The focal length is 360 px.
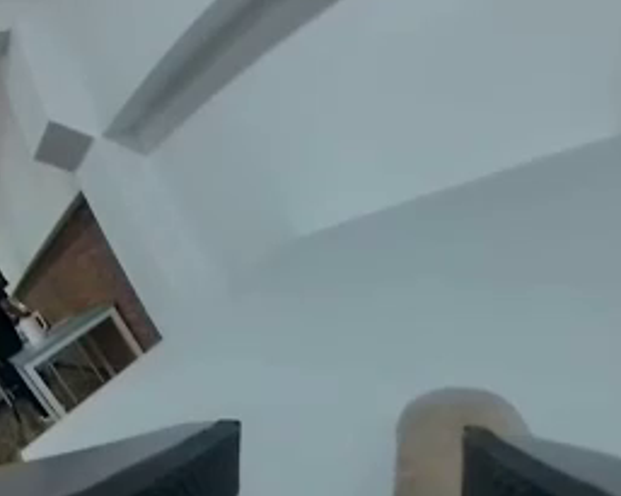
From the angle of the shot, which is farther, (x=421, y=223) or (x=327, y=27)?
(x=327, y=27)

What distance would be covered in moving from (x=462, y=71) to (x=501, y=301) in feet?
2.241

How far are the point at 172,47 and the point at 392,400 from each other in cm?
120.6

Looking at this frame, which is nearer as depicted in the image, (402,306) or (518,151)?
(402,306)

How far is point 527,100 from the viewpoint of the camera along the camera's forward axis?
746 mm

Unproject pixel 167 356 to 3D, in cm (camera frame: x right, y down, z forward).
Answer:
(-30.2, 22.7, 73.1)

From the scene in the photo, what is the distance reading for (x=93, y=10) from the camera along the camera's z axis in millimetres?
1212

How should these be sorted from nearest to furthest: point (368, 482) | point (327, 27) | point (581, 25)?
point (368, 482)
point (581, 25)
point (327, 27)

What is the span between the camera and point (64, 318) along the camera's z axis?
3920mm

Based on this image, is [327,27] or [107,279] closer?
[327,27]

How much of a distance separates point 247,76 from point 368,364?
1.073m

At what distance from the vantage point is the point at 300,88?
1.067 m

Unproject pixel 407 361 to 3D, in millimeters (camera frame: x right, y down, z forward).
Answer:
(98, 117, 355)

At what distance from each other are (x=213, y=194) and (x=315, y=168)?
0.530 m

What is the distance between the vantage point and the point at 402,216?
2.965 ft

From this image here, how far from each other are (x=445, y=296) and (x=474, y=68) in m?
0.648

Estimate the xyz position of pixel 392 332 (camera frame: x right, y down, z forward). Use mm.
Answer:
(98, 102, 422)

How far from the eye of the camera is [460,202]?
78.0cm

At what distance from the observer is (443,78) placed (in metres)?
0.834

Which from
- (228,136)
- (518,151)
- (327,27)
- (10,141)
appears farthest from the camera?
(10,141)

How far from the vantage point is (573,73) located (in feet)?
2.173

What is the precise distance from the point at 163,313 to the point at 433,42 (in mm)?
1681

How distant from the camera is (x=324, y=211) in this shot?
1.219 meters
